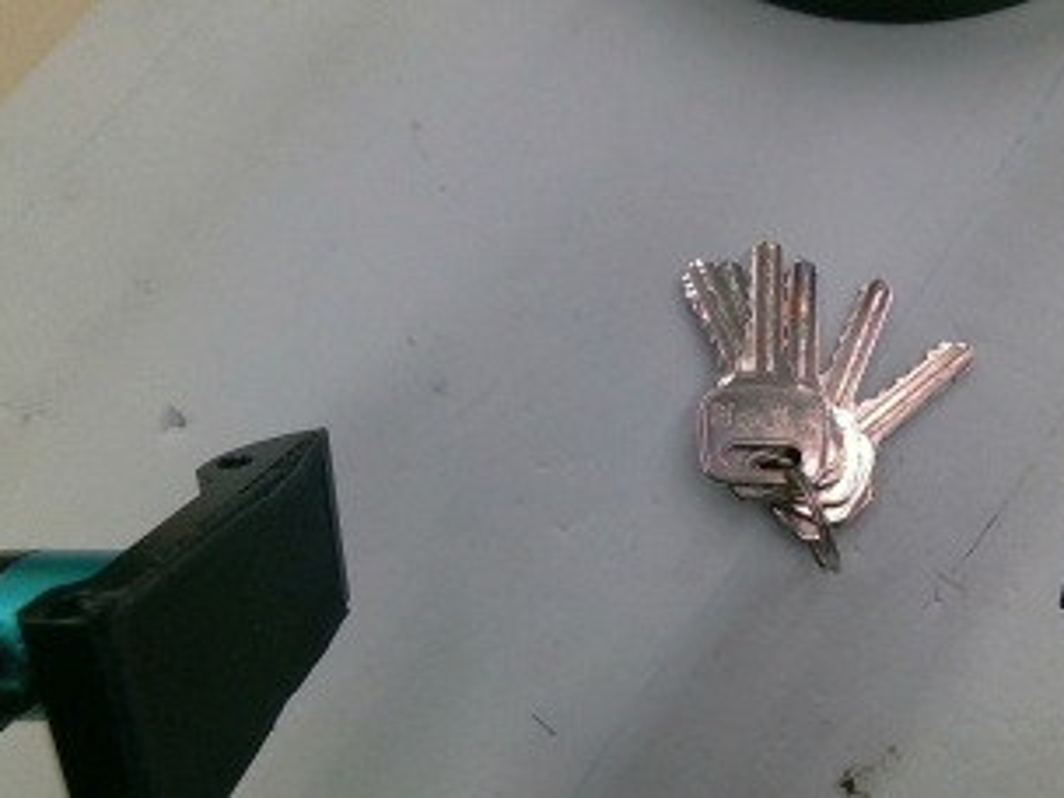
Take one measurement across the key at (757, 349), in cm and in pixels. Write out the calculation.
Actual span ≈ 4.9 cm
Endpoints: (750, 258), (769, 485)
Apparent span = √((769 − 750)² + (485 − 258)²) = 228 px
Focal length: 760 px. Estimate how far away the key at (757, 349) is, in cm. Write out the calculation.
Depth = focal length × actual span / apparent span = 760 × 4.9 / 228 = 16.3 cm
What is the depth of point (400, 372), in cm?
16.2
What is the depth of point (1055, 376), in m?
0.151
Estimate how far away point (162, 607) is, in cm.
6.0
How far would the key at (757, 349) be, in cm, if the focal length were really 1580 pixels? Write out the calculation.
Depth = focal length × actual span / apparent span = 1580 × 4.9 / 228 = 34.0 cm
